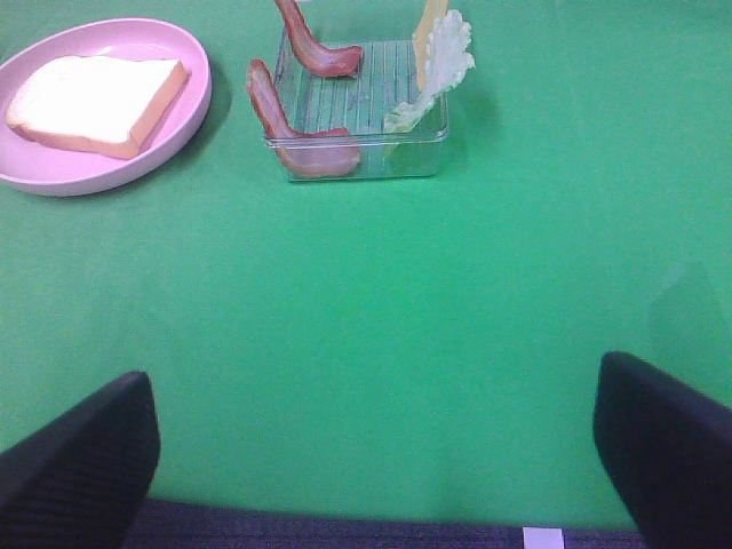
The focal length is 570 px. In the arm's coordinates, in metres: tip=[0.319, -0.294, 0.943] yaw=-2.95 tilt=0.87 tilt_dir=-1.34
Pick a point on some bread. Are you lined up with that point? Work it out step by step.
Bread: at (97, 103)
Going straight down, the gripper lands at: (375, 505)
Offset right in the image ≈ -0.225 m
Offset up in the image ≈ 0.310 m
Image right, in the arm's axes = (cos(yaw), sin(yaw)) = (cos(-2.95), sin(-2.95)) = (-0.982, -0.190)
Image up, in the arm's axes = (-sin(yaw), cos(yaw)) = (0.190, -0.982)
Move = offset right × image right + offset up × image up = -0.225 × (-0.982, -0.190) + 0.310 × (0.190, -0.982) = (0.280, -0.262) m
New position = tip + move = (0.319, -0.294) + (0.280, -0.262) = (0.599, -0.556) m
Distance to move = √(0.280² + (-0.262)²) = 0.383 m
Lined up (within 0.02 m)? 0.383 ≥ 0.02, so no
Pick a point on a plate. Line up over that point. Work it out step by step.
Plate: at (34, 168)
Going straight down, the gripper lands at: (375, 505)
Offset right in the image ≈ -0.271 m
Offset up in the image ≈ 0.256 m
Image right, in the arm's axes = (cos(yaw), sin(yaw)) = (cos(-2.95), sin(-2.95)) = (-0.982, -0.190)
Image up, in the arm's axes = (-sin(yaw), cos(yaw)) = (0.190, -0.982)
Move = offset right × image right + offset up × image up = -0.271 × (-0.982, -0.190) + 0.256 × (0.190, -0.982) = (0.315, -0.200) m
New position = tip + move = (0.319, -0.294) + (0.315, -0.200) = (0.634, -0.494) m
Distance to move = √(0.315² + (-0.200)²) = 0.373 m
Already lined up (within 0.02 m)? 0.373 ≥ 0.02, so no
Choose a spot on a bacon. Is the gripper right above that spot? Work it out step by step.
Bacon: at (324, 62)
Going straight down, the gripper lands at: (375, 505)
Offset right in the image ≈ -0.040 m
Offset up in the image ≈ 0.364 m
Image right, in the arm's axes = (cos(yaw), sin(yaw)) = (cos(-2.95), sin(-2.95)) = (-0.982, -0.190)
Image up, in the arm's axes = (-sin(yaw), cos(yaw)) = (0.190, -0.982)
Move = offset right × image right + offset up × image up = -0.040 × (-0.982, -0.190) + 0.364 × (0.190, -0.982) = (0.108, -0.350) m
New position = tip + move = (0.319, -0.294) + (0.108, -0.350) = (0.427, -0.644) m
Distance to move = √(0.108² + (-0.350)²) = 0.366 m
Lined up (within 0.02 m)? 0.366 ≥ 0.02, so no
